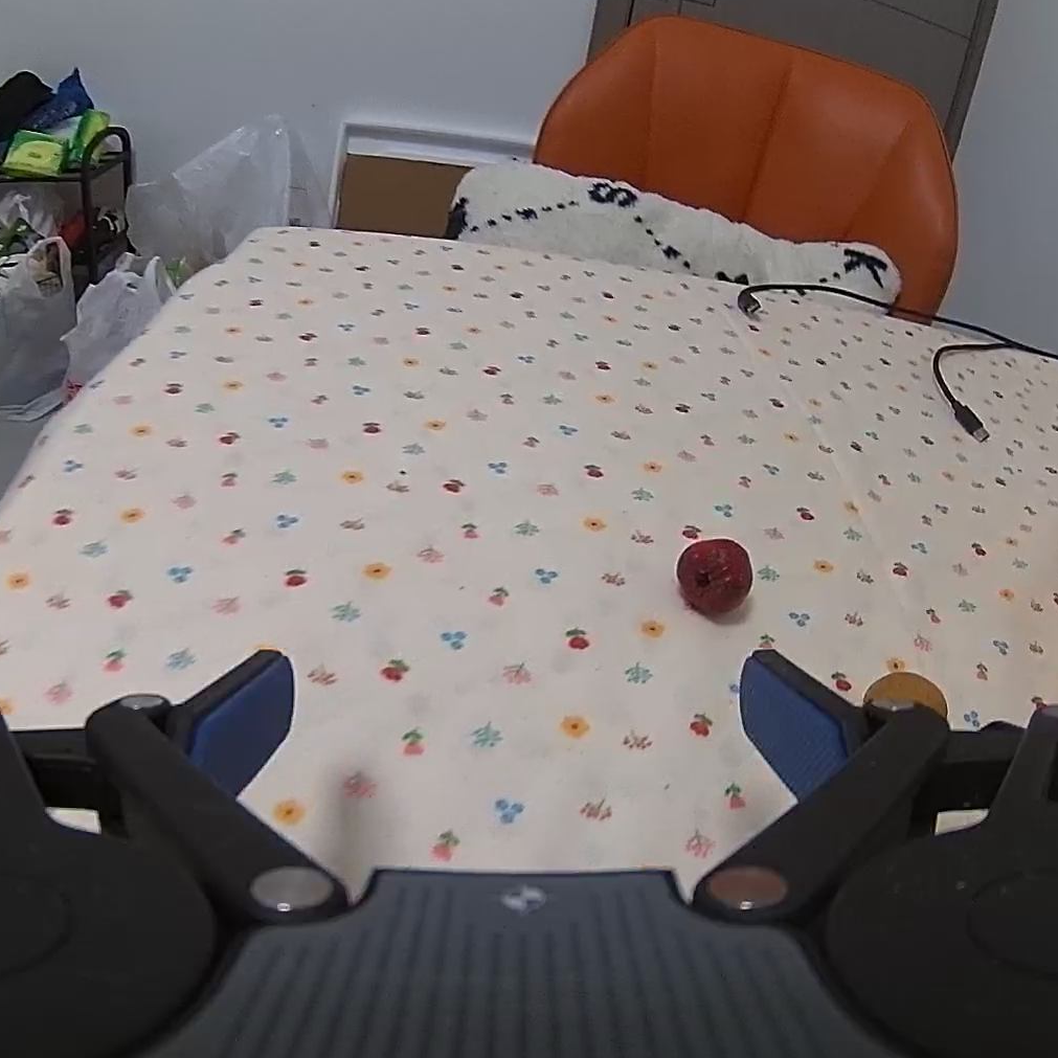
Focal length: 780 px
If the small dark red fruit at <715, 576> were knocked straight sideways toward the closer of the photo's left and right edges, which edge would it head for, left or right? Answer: Right.
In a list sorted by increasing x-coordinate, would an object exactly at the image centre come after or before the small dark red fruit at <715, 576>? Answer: Before.
